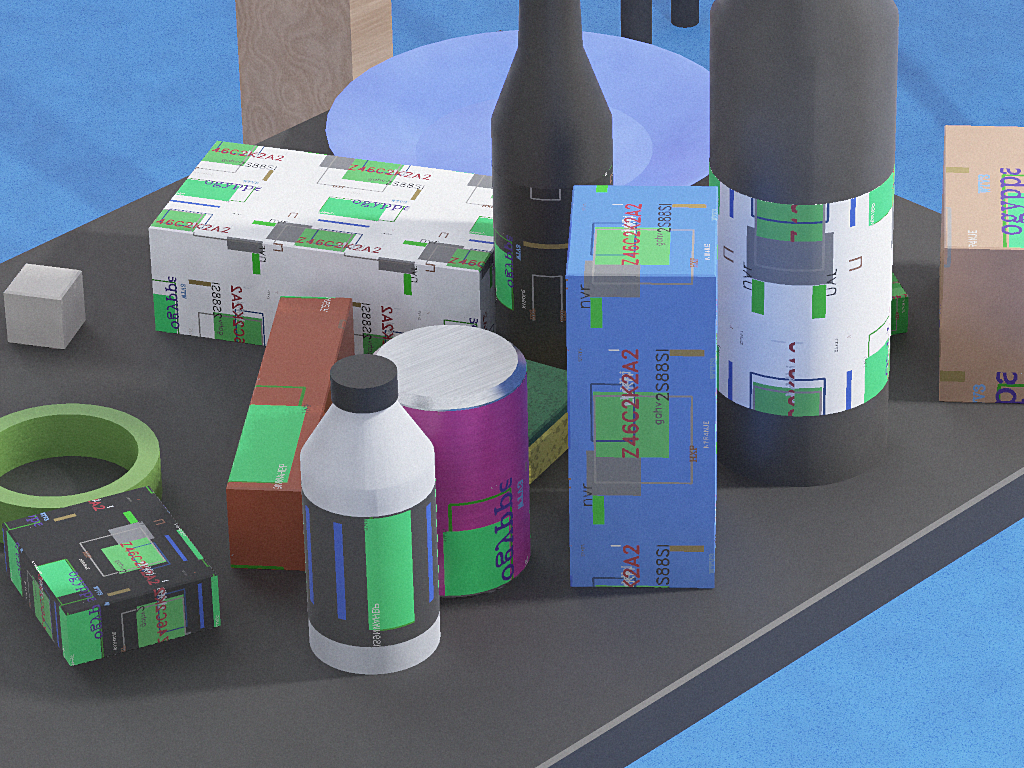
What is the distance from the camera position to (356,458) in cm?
196.1

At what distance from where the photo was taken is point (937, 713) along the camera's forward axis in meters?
3.360

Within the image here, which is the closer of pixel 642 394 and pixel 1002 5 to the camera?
pixel 642 394

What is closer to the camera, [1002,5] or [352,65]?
[352,65]

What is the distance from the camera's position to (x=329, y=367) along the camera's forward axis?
2159 mm

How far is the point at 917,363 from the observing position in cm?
224.1

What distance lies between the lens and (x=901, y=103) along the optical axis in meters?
4.230

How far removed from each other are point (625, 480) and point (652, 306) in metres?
0.093

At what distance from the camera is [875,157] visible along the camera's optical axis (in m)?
2.066

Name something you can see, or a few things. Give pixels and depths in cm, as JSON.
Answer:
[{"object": "bottle", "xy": [370, 526], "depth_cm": 197.1}]

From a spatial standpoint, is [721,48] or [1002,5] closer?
[721,48]

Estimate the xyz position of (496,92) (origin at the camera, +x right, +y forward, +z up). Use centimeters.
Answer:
(-0.9, 249.7, 16.4)

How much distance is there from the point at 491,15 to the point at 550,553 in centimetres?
236.0

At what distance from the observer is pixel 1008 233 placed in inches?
85.53

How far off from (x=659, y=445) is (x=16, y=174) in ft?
7.186

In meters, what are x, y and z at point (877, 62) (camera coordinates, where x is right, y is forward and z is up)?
(0.169, 2.041, 0.148)

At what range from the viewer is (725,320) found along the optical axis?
6.946 ft

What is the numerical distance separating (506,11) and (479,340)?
94.31 inches
